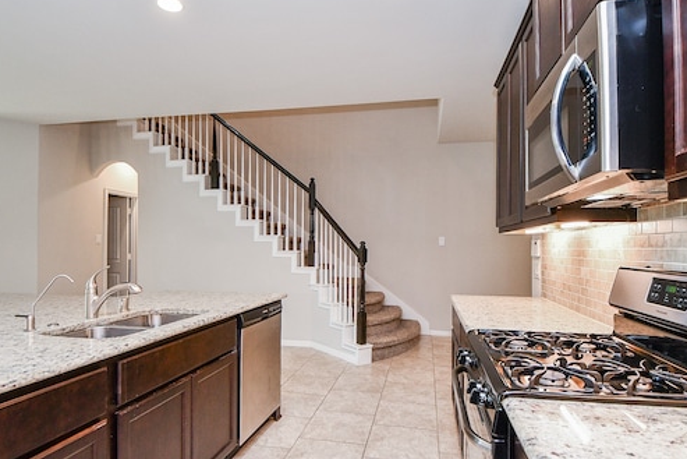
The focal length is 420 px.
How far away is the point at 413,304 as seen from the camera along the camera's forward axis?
5636mm

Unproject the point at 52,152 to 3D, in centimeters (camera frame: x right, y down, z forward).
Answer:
(-349, -91, 511)

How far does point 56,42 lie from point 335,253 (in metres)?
3.17

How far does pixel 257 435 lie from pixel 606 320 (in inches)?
83.7

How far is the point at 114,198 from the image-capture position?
6812 millimetres

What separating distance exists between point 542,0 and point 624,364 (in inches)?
47.9

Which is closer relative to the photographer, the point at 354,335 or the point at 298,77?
the point at 298,77

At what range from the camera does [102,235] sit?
5879mm

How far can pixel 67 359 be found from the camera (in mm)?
1332

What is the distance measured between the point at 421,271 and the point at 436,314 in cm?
61

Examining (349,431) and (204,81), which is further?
(204,81)

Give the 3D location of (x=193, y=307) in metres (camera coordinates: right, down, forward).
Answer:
(-0.85, 0.44, 2.37)

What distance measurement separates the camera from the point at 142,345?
1.60m

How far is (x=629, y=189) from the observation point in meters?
1.06

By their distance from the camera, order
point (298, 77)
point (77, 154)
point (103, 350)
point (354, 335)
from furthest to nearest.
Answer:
point (77, 154), point (354, 335), point (298, 77), point (103, 350)

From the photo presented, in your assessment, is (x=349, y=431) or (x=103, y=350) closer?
(x=103, y=350)

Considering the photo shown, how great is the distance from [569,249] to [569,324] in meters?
0.66

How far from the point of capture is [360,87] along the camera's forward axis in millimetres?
3626

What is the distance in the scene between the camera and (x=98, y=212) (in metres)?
5.83

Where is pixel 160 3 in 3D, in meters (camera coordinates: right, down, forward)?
(-1.00, -1.24, 2.37)

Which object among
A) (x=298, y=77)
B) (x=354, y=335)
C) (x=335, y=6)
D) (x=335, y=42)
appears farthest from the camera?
(x=354, y=335)

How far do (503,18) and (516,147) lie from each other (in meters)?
0.86

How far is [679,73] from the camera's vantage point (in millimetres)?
795
